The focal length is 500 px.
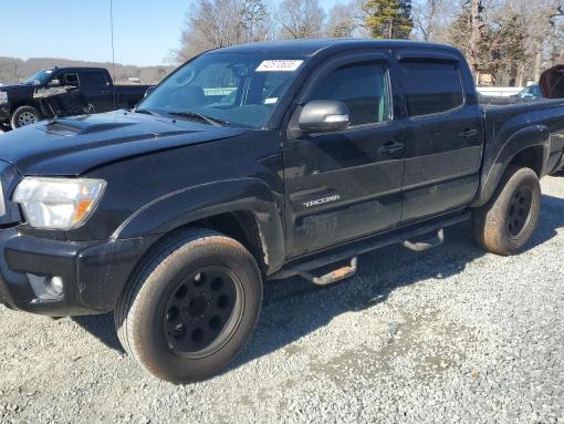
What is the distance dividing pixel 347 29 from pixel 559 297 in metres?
47.6

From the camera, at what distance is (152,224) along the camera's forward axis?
2454 mm

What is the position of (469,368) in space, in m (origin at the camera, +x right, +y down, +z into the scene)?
(1.11, 0.92, 3.03)

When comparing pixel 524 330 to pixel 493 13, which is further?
pixel 493 13

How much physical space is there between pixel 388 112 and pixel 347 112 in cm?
80

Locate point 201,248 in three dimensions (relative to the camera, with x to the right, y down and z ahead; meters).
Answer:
(-0.43, 0.19, 2.65)

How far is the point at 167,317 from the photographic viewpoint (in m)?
2.70

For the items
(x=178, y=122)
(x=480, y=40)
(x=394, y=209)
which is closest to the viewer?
(x=178, y=122)

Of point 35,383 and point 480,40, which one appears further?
point 480,40

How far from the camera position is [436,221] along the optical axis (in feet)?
14.3

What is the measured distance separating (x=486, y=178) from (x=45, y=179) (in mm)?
3630

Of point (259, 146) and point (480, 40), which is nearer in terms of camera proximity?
point (259, 146)

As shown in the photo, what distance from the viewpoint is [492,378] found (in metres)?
2.93

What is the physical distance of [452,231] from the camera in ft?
18.6

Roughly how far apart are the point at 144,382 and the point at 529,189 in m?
4.08

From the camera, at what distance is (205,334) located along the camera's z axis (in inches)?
113

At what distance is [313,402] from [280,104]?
170 centimetres

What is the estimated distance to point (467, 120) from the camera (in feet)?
13.9

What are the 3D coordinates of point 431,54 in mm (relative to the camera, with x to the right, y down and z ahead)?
(1217, -1278, 4099)

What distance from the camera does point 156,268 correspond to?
253 cm

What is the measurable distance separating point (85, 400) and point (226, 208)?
1.25 metres

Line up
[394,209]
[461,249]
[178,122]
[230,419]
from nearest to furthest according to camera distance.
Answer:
1. [230,419]
2. [178,122]
3. [394,209]
4. [461,249]

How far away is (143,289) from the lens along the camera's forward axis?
8.26 ft
